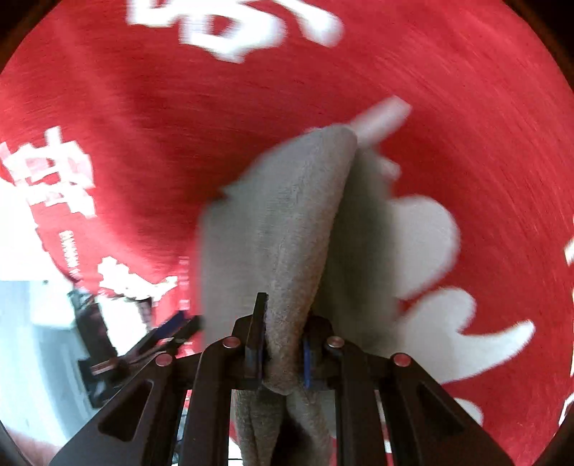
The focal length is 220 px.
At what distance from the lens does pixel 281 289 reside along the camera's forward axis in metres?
0.102

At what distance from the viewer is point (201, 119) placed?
0.620 feet

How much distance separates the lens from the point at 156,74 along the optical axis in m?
0.136

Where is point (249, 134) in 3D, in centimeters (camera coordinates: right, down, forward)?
(-3.6, -11.7, 21.7)

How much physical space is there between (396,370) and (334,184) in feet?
0.321

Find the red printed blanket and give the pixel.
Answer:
(466, 118)

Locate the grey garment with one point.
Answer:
(287, 222)

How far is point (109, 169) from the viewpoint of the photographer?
222mm

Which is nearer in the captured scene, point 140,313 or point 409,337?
point 409,337

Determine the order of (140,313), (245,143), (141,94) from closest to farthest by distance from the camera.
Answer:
(141,94) < (245,143) < (140,313)

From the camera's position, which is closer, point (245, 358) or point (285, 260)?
point (245, 358)

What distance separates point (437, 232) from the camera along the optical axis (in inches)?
5.01

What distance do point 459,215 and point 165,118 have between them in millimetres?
271

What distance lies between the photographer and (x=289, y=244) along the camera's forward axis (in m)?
0.109

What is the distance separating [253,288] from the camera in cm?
20.0

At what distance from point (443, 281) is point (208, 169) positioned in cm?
26.6

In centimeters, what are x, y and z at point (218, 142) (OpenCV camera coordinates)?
(-7.1, -11.1, 21.9)

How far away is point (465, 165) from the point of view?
115 mm

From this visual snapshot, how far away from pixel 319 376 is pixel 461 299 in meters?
0.110
